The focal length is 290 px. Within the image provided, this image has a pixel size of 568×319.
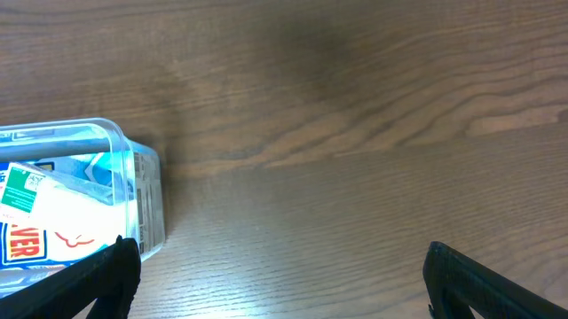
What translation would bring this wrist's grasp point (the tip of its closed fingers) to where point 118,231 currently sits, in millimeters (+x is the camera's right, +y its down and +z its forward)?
(-138, 27, 147)

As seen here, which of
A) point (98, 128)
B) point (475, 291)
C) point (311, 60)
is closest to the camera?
point (475, 291)

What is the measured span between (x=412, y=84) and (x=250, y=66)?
179mm

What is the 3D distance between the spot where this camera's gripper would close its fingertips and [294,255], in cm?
21.7

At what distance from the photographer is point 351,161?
1.013 feet

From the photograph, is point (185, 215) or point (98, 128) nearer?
point (98, 128)

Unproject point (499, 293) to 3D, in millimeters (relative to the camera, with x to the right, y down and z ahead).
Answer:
(49, 31, 64)

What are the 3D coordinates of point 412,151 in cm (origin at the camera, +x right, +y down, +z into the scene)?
(14.1, -0.8, 30.9)

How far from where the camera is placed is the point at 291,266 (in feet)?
0.985

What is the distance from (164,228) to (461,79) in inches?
14.19

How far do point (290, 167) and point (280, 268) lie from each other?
107mm

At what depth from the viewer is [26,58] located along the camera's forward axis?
321mm

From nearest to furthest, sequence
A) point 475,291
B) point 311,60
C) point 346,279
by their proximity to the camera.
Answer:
point 475,291, point 346,279, point 311,60

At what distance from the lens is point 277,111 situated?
314 millimetres

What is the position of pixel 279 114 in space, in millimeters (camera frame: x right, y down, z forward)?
(-3, -47, 314)

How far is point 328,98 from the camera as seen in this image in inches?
12.39

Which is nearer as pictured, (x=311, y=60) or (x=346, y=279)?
(x=346, y=279)

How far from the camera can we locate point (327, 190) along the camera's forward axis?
30.7cm

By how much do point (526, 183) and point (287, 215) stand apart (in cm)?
26.0

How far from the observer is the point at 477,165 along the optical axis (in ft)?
1.010

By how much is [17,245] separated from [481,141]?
18.93 inches

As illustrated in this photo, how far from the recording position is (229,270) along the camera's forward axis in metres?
0.300

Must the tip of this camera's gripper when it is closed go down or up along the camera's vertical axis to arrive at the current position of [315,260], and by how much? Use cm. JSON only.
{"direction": "down", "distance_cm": 7.2}

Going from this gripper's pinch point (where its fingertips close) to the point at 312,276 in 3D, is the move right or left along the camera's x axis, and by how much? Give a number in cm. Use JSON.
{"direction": "right", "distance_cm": 3.3}

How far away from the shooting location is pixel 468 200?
305 mm

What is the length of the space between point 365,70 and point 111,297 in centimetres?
30.6
